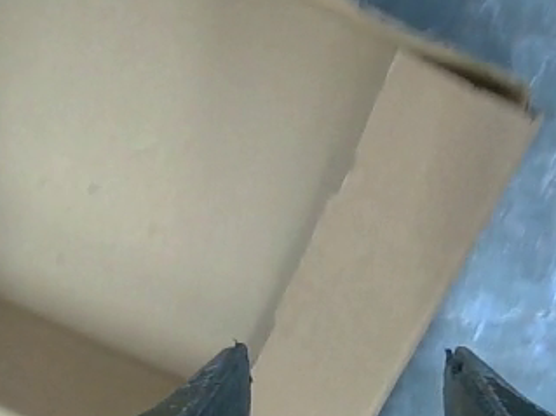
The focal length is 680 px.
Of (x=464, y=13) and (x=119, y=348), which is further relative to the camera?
(x=119, y=348)

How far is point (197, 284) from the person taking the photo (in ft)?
1.02

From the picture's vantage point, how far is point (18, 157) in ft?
1.02

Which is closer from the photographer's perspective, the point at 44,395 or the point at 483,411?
the point at 483,411

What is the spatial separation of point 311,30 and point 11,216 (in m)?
0.16

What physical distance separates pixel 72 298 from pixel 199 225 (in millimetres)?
72

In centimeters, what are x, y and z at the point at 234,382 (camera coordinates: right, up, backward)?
(-0.8, -3.2, -12.4)

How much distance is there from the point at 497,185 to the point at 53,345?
0.21 meters

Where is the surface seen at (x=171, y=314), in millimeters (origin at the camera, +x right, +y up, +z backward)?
(-48, -49, -315)

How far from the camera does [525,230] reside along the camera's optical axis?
0.28 m

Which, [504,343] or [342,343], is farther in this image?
[504,343]

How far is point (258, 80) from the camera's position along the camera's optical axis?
28.6 centimetres

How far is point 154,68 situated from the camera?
0.958 feet

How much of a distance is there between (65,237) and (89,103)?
6.1 centimetres

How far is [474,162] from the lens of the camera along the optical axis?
22.0 cm

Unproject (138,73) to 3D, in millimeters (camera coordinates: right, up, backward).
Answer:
(-56, 54, -294)

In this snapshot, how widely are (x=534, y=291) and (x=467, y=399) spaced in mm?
188

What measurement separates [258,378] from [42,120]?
142 millimetres

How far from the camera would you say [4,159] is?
1.022 ft

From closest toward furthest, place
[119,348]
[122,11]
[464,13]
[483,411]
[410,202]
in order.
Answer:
[483,411] → [410,202] → [464,13] → [122,11] → [119,348]

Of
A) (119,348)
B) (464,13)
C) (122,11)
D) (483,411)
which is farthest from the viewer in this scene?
(119,348)

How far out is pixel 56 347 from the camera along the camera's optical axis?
320 mm

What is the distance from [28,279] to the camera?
1.059ft
